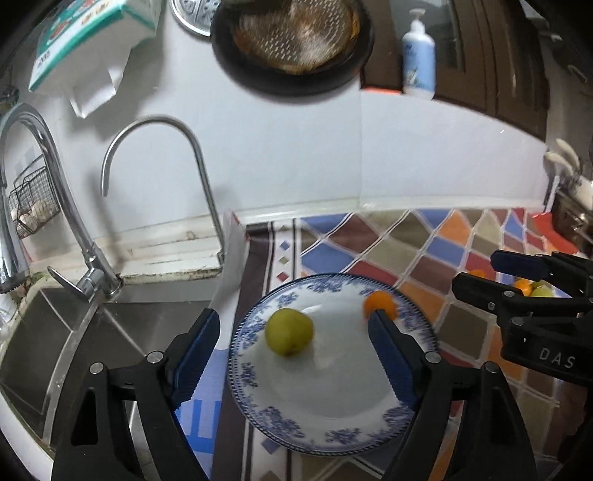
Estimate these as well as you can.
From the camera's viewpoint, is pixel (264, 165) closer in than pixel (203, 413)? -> No
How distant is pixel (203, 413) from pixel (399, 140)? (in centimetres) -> 46.6
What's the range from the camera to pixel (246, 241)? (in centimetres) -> 36.8
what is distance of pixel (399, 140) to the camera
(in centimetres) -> 31.6
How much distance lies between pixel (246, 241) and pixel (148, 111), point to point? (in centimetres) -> 28.0
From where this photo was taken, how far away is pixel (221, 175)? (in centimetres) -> 33.7
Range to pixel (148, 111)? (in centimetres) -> 25.5
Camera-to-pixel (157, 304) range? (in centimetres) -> 31.7
